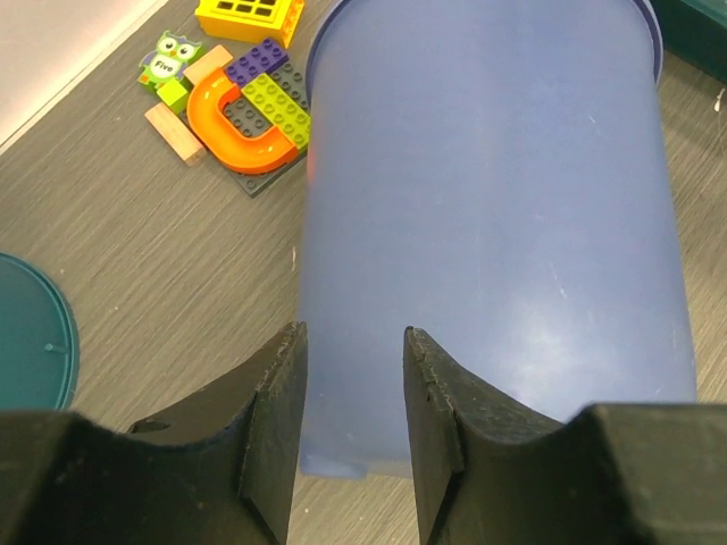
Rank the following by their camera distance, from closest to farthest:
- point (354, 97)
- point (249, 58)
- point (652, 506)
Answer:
point (652, 506) → point (354, 97) → point (249, 58)

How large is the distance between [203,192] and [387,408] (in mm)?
359

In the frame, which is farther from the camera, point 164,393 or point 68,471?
point 164,393

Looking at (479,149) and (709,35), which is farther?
(709,35)

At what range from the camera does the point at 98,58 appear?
21.56 inches

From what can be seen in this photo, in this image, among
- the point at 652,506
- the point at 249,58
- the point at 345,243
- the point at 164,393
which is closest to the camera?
the point at 652,506

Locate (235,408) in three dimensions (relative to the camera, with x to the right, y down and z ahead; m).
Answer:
(-0.021, 0.023, 0.081)

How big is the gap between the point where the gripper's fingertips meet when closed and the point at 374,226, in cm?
9.4

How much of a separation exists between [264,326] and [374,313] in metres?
0.253

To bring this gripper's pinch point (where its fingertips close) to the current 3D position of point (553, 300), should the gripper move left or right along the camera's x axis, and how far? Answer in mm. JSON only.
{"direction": "right", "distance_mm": 82}

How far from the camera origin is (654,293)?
225mm

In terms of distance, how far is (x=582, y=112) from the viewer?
244mm

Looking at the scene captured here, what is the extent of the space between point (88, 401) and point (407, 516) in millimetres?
299

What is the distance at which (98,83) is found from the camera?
539 millimetres

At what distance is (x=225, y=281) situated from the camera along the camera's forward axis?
464mm

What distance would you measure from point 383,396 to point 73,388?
0.361 metres

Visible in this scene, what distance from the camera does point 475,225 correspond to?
0.216 metres

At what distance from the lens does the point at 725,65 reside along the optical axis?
18.55 inches

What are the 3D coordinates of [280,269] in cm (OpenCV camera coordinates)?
(-7.9, -0.3, 46.4)

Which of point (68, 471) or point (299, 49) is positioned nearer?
point (68, 471)

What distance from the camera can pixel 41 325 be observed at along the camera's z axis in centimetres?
42.3

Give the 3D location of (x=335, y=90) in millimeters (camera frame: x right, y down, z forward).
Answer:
(-16, -108, 290)

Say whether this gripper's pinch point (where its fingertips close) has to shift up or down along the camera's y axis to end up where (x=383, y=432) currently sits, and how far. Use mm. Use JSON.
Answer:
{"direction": "down", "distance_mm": 50}

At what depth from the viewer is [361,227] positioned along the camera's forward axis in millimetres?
237

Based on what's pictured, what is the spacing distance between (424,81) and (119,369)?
371mm

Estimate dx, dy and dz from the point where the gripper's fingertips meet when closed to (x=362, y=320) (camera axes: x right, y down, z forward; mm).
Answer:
(3, 3, 68)

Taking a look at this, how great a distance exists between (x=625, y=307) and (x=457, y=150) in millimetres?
102
